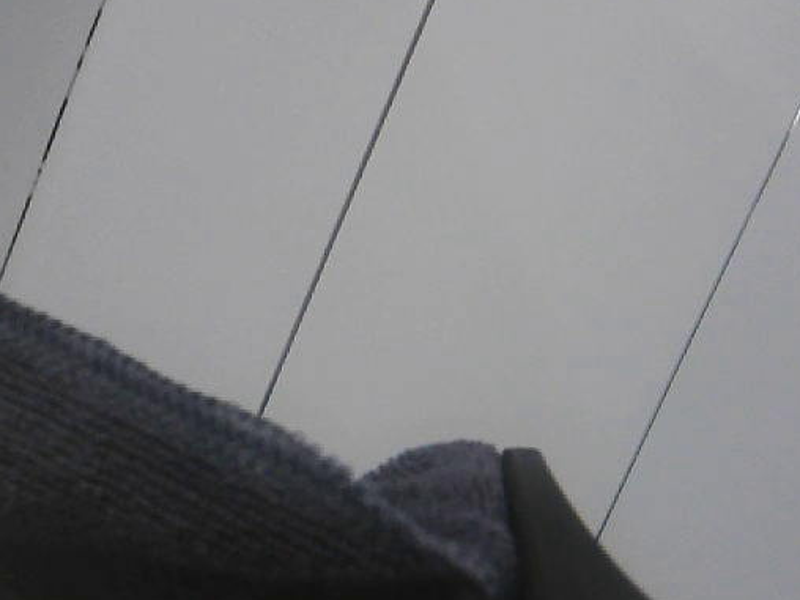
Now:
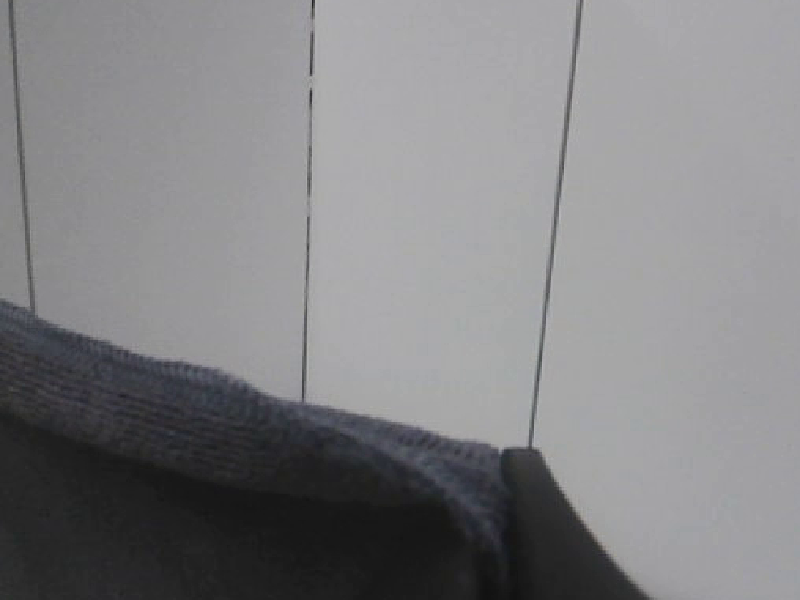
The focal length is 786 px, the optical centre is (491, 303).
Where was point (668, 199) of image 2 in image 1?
[493, 278]
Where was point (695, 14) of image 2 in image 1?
[559, 122]
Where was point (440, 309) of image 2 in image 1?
[230, 325]
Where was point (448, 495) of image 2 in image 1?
on the gripper
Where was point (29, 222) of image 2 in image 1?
out of view
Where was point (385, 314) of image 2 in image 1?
[165, 314]
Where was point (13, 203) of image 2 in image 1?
out of view
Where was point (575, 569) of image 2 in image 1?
on the gripper
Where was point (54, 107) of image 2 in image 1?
out of view
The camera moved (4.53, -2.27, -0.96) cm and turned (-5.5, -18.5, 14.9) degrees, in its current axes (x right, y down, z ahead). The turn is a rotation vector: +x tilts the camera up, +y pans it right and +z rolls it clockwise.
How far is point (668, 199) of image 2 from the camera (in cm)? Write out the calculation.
Same point in image 1: (493, 278)
Lens distortion: small
Corrected for the turn = (493, 278) rotated by (5.5, 18.5, -14.9) degrees = (737, 165)
Shift in x = 737 - 668 = 69 px
Pixels from centre = 737 - 491 = 246 px
Depth = (focal length · move right - pixels from centre · move ahead) / shift = (786 · 4.53 - 246 · (-0.96)) / 69 = (3560.58 - (-236.16)) / 69 = 3796.74 / 69 = 55.0 cm
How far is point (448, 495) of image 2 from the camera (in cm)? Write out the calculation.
Same point in image 1: it moves with the camera, so can't triangulate
Depth by eye ≈ 9.8 cm
